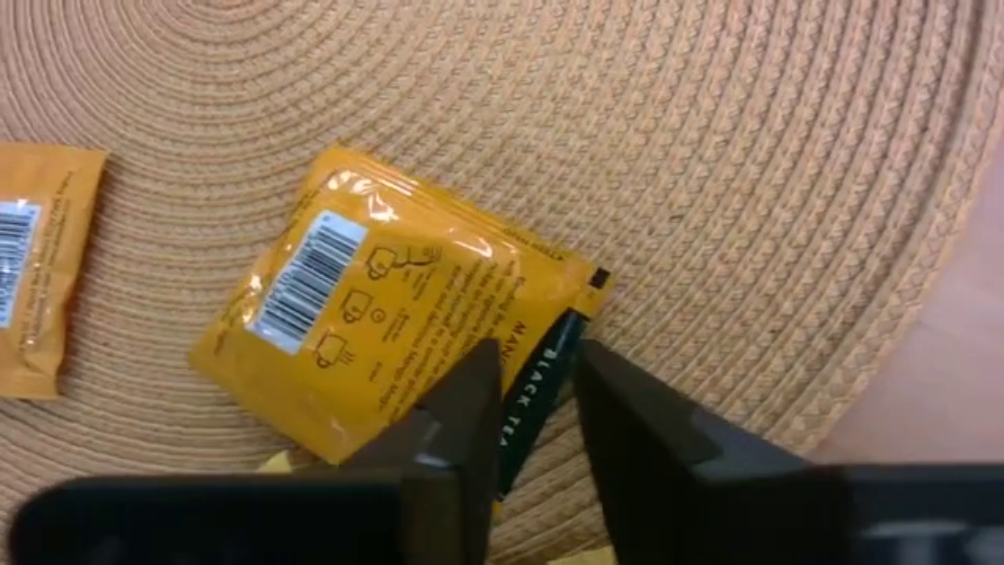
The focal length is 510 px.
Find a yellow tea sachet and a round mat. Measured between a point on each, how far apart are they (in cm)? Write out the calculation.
Yellow tea sachet: pixel (394, 316), depth ≈ 10.4 cm
Round mat: pixel (706, 143), depth ≈ 11.2 cm
Gap in the image plane ≈ 7.7 cm
Depth gap = 11.2 - 10.4 = 0.8 cm
Straight-line distance = √(gap in the image plane² + depth gap²) = √(7.7² + 0.8²) = 7.7 cm
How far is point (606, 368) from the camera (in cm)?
9.0
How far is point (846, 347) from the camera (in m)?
0.10
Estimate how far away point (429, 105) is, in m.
0.12
